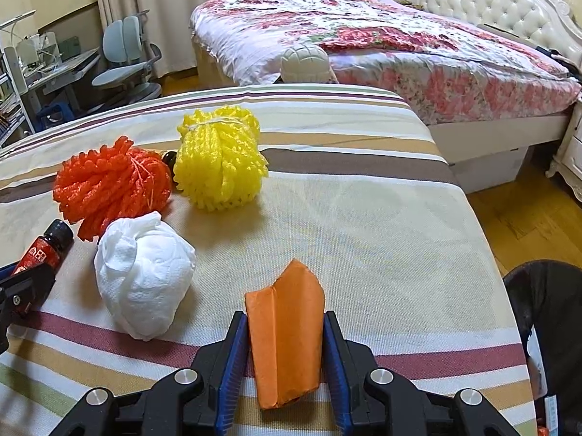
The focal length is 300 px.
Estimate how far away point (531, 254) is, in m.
0.891
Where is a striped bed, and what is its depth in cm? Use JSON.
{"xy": [332, 225], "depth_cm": 16.6}
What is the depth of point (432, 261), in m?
0.148
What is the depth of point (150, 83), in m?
2.036
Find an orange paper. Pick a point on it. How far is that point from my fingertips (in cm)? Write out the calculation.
Where the fingertips would meet: pixel (288, 329), depth: about 12.9 cm
Orange paper: pixel (285, 345), depth: about 10.4 cm
Forward = object depth - fingertip depth = 10.4 - 12.9 = -2.5 cm
Right of the fingertips: about -0.1 cm
Down from the fingertips: about -0.1 cm
Total distance = sqrt(forward^2 + right^2 + down^2) = sqrt((-2.5)^2 + (-0.1)^2 + (-0.1)^2) = 2.5 cm
